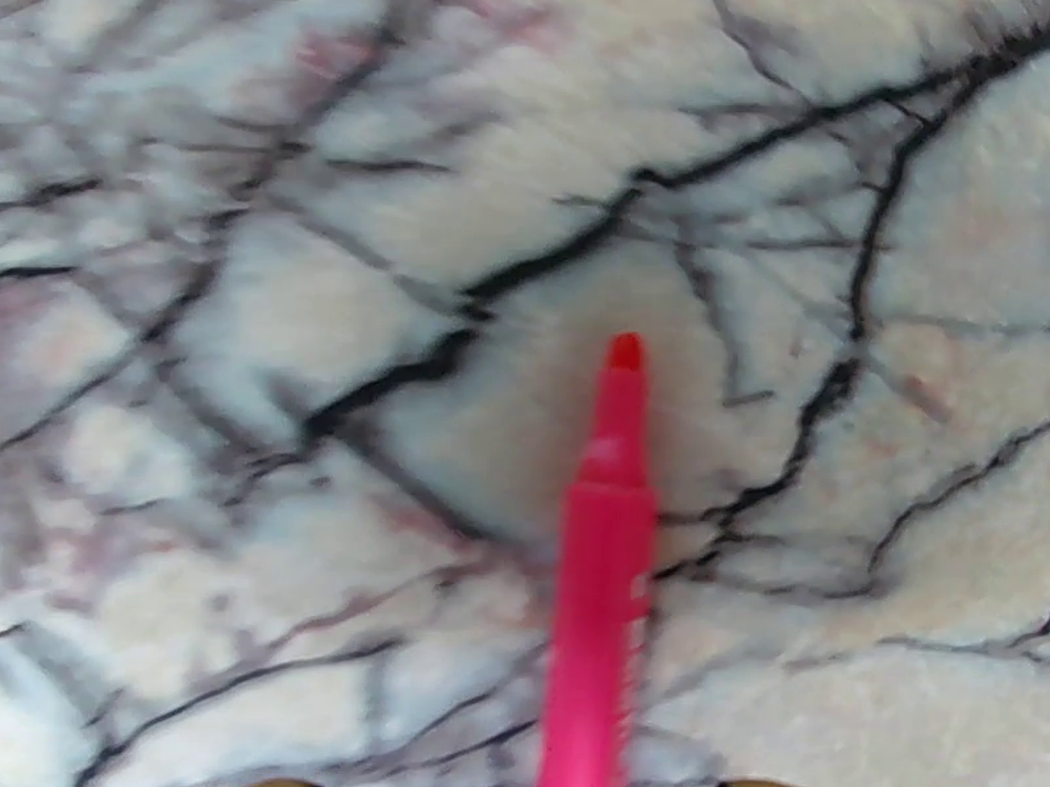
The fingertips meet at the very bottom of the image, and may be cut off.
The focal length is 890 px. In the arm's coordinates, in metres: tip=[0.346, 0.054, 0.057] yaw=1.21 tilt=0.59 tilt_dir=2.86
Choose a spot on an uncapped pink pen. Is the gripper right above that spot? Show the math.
Uncapped pink pen: at (601, 625)
Spot straight below the gripper: (556, 652)
Offset right in the picture ≈ 0.007 m
Offset up in the picture ≈ 0.005 m
Picture right, in the arm's axes = (cos(yaw), sin(yaw)) = (cos(1.21), sin(1.21)) = (0.353, 0.936)
Picture up, in the arm's axes = (-sin(yaw), cos(yaw)) = (-0.936, 0.353)
Move = offset right * picture right + offset up * picture up = 0.007 * (0.353, 0.936) + 0.005 * (-0.936, 0.353) = (-0.002, 0.008) m
Goal = tip + move = (0.346, 0.054) + (-0.002, 0.008) = (0.344, 0.062) m
Distance to move = sqrt((-0.002)^2 + 0.008^2) = 0.008 m
Lined up (within 0.02 m)? 0.008 < 0.02, so yes
